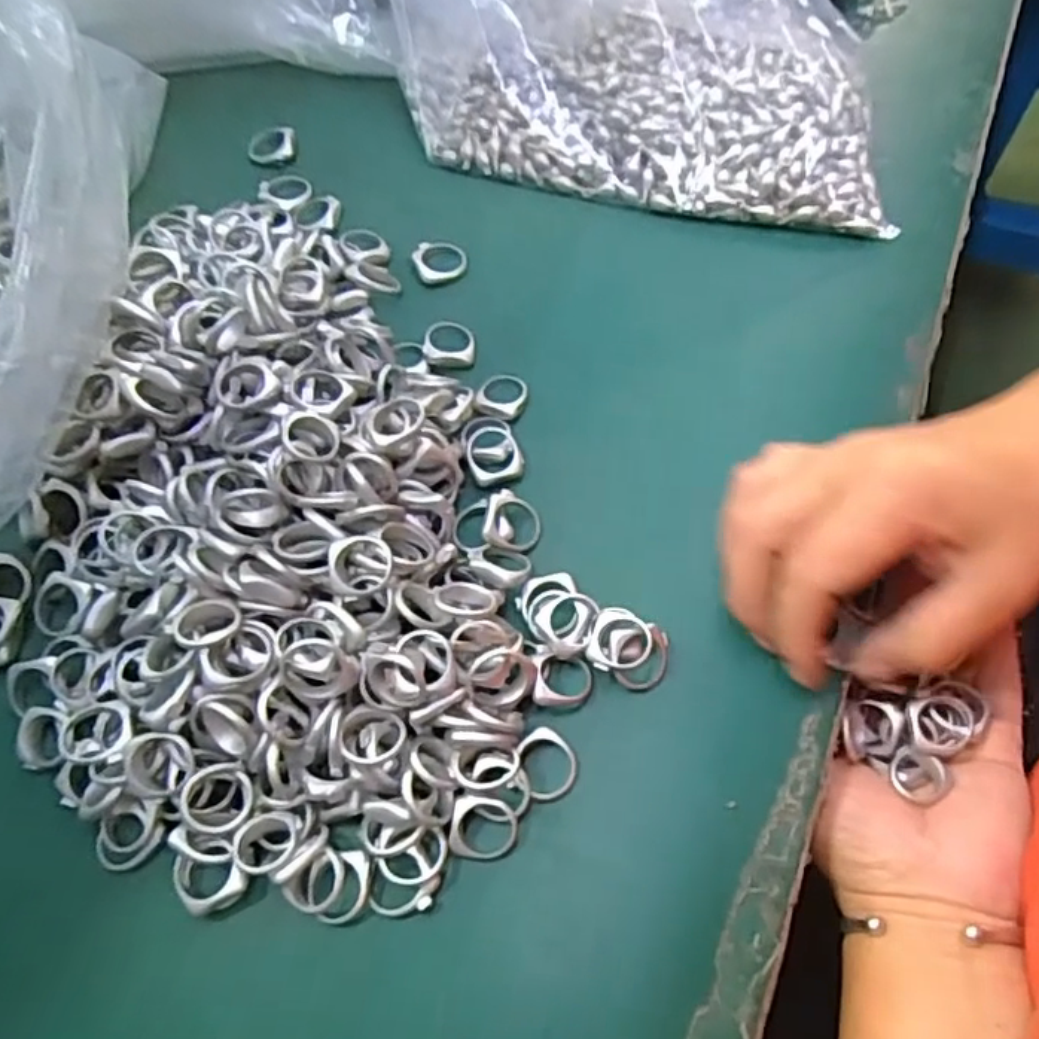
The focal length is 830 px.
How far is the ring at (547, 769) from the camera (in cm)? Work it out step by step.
Endpoints: (547, 726), (547, 803)
Physical size ≈ 2.6 cm
Size in pixels = 803 - 726 = 77 px
Depth = focal length * physical size / size in pixels = 830 * 2.6 / 77 = 28.0 cm
